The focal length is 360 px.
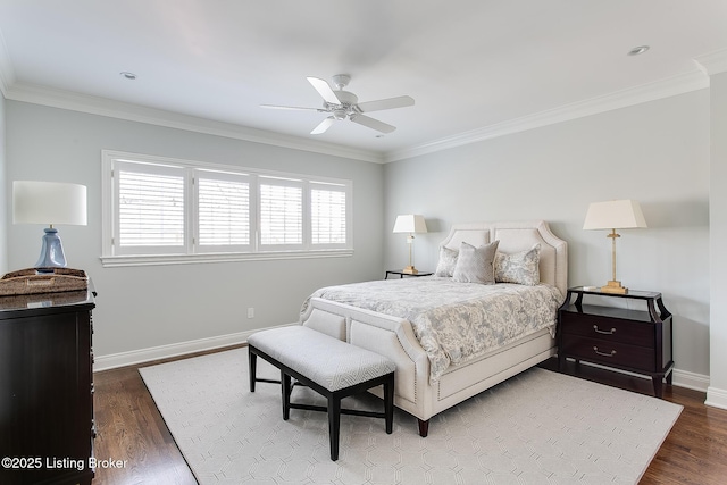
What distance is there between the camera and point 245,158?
4.50m

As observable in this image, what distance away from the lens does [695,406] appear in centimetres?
276

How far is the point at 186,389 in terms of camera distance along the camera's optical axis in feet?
10.2

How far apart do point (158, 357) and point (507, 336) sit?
11.4ft

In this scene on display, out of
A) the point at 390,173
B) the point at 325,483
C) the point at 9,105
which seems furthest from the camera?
the point at 390,173

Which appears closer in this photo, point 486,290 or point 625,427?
point 625,427

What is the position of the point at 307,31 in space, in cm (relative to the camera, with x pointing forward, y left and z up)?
(235, 36, 136)

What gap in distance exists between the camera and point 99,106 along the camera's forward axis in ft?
11.5

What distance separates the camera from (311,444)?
2.26 meters

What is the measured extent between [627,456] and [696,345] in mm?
1637

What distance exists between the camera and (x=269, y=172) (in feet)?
15.4

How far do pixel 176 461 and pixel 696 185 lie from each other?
4377 mm

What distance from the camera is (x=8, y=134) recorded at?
10.3ft

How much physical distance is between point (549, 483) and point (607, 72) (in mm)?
3037

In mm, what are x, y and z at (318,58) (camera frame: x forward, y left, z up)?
(2703, 333, 1366)

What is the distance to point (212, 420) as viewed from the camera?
257 centimetres

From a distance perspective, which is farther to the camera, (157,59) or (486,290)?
(486,290)

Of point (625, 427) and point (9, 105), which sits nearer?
point (625, 427)

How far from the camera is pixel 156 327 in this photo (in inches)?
152

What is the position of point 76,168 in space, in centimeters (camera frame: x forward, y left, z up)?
(343, 270, 70)

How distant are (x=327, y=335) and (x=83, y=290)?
164 cm

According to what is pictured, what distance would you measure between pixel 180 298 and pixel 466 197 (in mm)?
3679

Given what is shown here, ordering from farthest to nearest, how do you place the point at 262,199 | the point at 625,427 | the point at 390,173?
the point at 390,173 → the point at 262,199 → the point at 625,427
